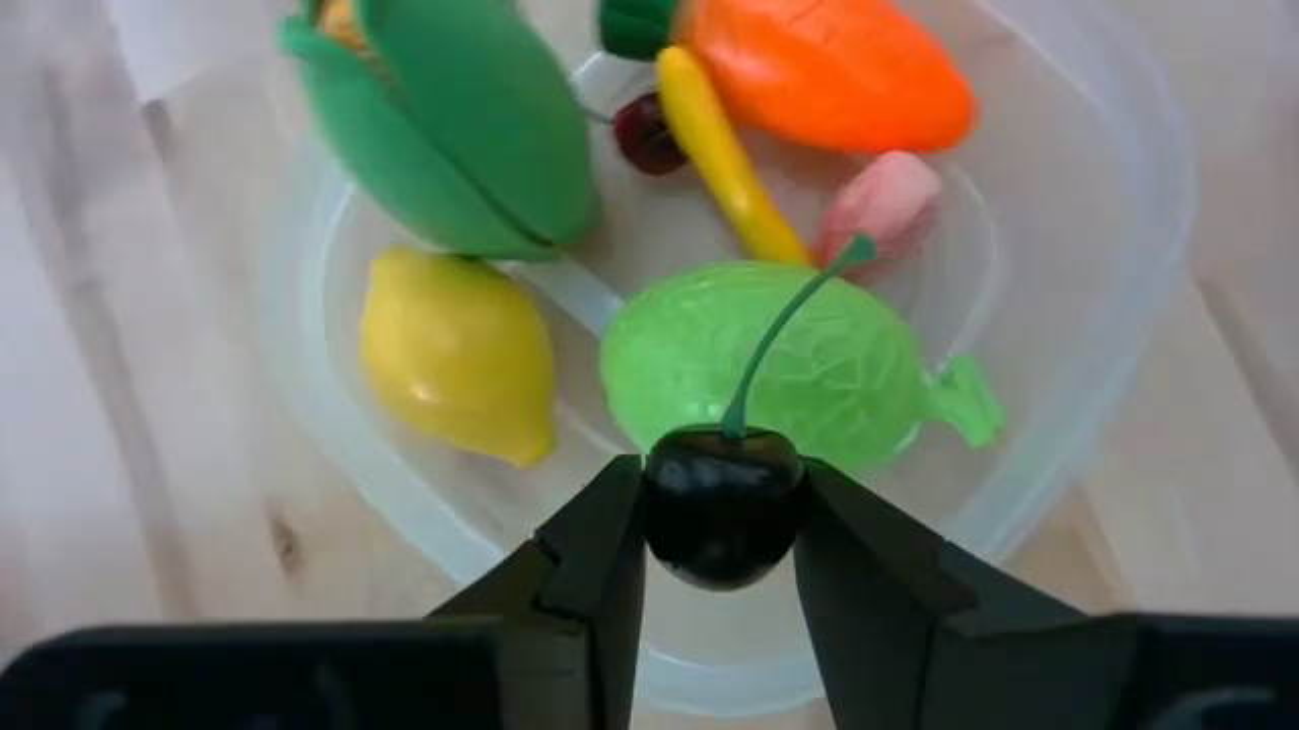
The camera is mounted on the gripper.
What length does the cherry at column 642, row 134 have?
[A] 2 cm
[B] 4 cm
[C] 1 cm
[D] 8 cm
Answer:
[A] 2 cm
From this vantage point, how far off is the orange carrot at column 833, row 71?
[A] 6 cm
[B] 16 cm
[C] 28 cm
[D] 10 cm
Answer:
[B] 16 cm
